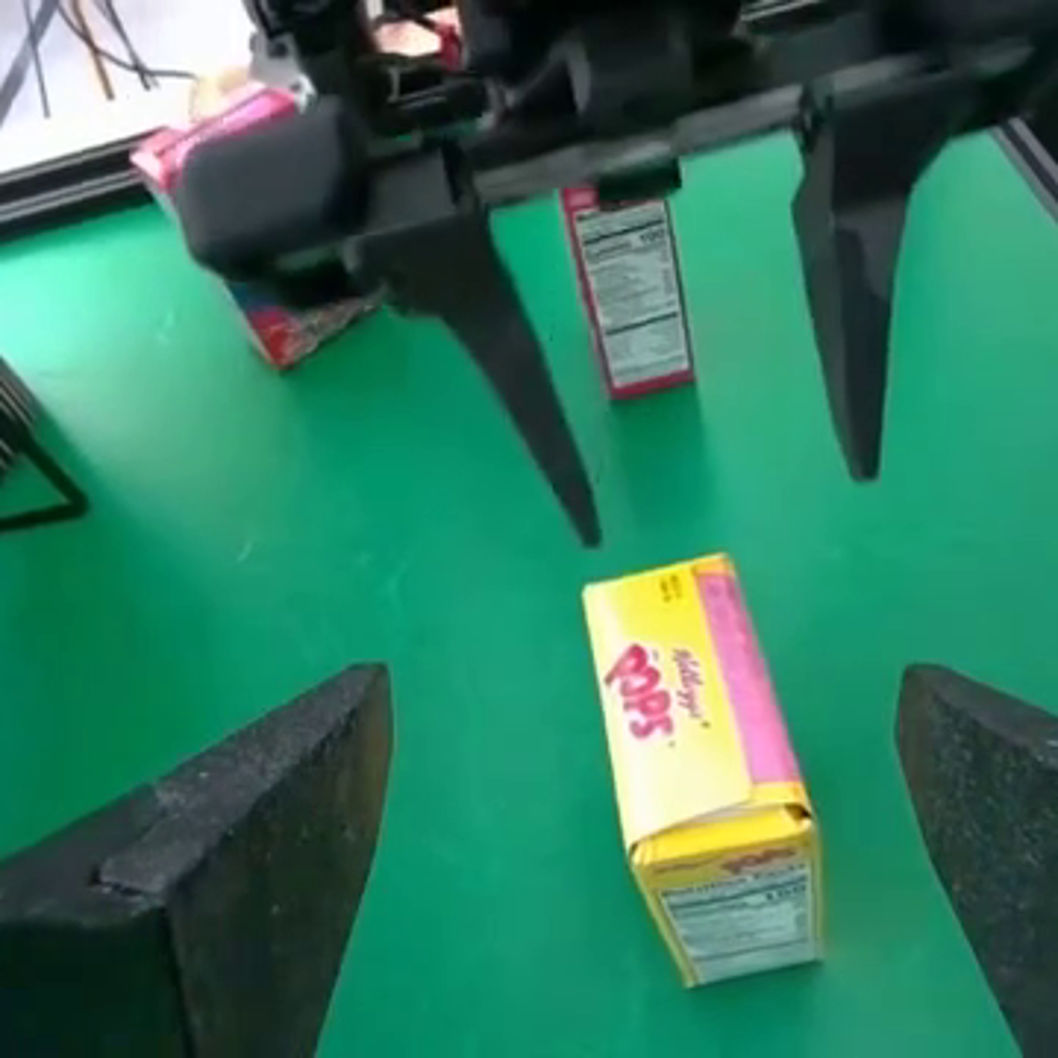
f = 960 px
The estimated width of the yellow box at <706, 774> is 3.8 centimetres.
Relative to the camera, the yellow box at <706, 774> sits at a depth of 20.2 centimetres.
